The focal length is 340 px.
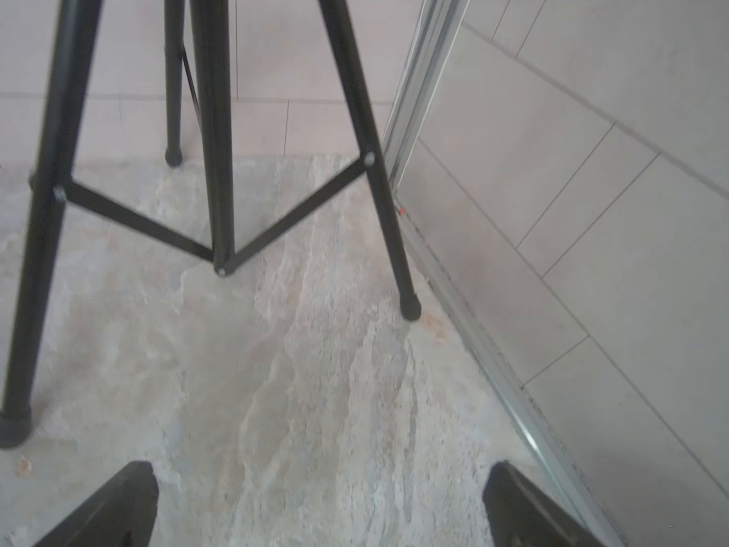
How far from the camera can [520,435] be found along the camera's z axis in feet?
0.958

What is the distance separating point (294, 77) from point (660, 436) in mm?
455

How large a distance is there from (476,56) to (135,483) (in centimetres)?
44.1

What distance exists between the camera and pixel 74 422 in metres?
0.203

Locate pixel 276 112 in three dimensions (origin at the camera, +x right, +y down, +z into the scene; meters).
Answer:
(-0.110, -0.184, 0.415)

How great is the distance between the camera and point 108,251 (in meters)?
0.292

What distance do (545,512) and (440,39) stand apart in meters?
0.451

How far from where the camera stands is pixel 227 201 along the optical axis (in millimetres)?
237

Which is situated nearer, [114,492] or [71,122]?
[114,492]

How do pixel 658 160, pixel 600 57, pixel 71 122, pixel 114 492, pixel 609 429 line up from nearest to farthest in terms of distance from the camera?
pixel 114 492 < pixel 71 122 < pixel 658 160 < pixel 600 57 < pixel 609 429

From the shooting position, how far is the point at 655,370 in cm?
28.2

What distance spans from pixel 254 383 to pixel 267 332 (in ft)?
0.144

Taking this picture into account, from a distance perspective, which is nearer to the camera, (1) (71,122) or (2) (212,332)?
(1) (71,122)

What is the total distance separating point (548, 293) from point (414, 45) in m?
0.305

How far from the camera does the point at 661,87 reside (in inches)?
10.35

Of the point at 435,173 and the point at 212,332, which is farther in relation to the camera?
the point at 435,173

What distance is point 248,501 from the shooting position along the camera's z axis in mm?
207

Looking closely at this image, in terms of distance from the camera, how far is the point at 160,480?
19.8 cm

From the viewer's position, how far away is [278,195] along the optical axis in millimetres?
403

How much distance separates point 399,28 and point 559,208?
26.6 cm

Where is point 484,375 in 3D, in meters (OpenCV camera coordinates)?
(0.102, 0.084, 0.318)

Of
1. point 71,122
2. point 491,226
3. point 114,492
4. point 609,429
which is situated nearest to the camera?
point 114,492

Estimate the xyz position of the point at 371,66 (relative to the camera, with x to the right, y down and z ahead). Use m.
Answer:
(0.006, -0.237, 0.433)
